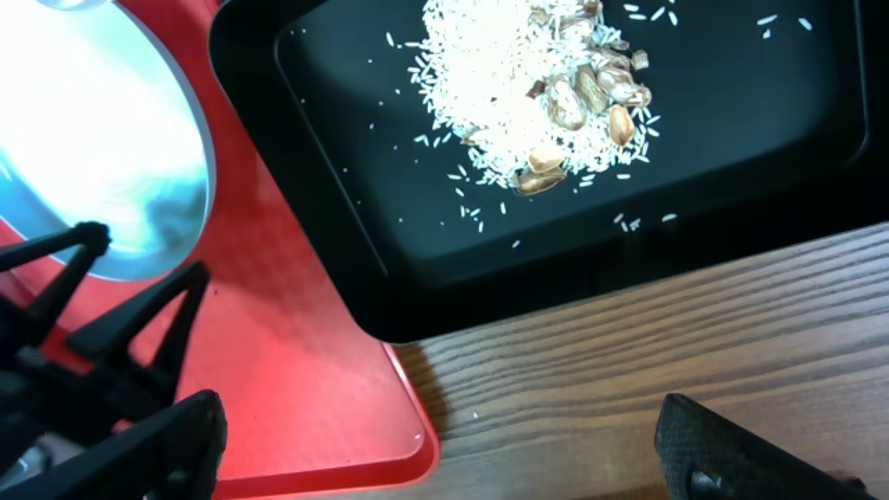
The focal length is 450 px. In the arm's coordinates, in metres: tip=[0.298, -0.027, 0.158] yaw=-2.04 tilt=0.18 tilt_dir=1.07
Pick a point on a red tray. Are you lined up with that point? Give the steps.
Red tray: at (331, 432)
Going straight down, the gripper lands at: (495, 190)
Offset right in the image ≈ -0.119 m
Offset up in the image ≈ -0.206 m
Image right, in the arm's axes = (cos(yaw), sin(yaw)) = (cos(-2.04), sin(-2.04)) = (-0.452, -0.892)
Image up, in the arm's axes = (-sin(yaw), cos(yaw)) = (0.892, -0.452)
Move = offset right * image right + offset up * image up = -0.119 * (-0.452, -0.892) + (-0.206) * (0.892, -0.452) = (-0.130, 0.199) m
New position = tip + move = (0.298, -0.027) + (-0.130, 0.199) = (0.168, 0.172) m
Length of the move = sqrt((-0.130)^2 + 0.199^2) = 0.238 m
Lined up (within 0.02 m)? 0.238 >= 0.02, so no
